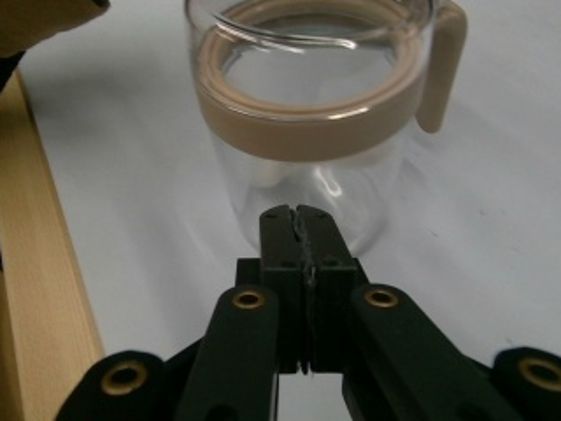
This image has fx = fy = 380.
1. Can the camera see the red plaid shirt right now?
no
2. Is a jar in the frame?
yes
3. what is distance of the surface at (67, 220) to the camera
Measure in inches. A rough figure will do.
8 inches
